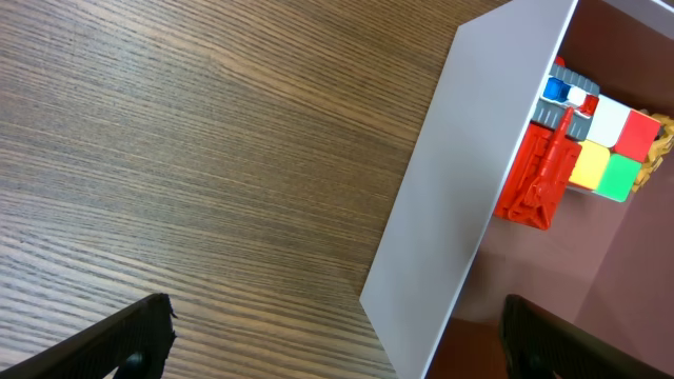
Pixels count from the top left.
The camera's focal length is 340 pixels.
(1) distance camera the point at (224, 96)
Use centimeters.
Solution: 20
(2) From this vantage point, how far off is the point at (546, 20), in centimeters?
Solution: 13
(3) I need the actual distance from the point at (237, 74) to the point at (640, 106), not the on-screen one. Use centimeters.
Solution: 27
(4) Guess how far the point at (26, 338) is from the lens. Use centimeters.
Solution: 20
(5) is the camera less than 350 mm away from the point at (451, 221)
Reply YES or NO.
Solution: YES
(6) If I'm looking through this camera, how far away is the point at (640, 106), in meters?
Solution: 0.24
